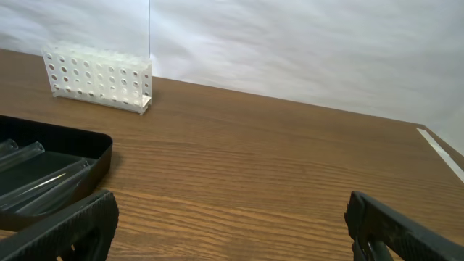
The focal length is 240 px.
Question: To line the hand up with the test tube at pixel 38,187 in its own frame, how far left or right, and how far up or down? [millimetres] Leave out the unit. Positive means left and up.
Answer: 235, -119

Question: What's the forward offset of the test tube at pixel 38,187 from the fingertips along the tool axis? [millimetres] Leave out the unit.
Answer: 141

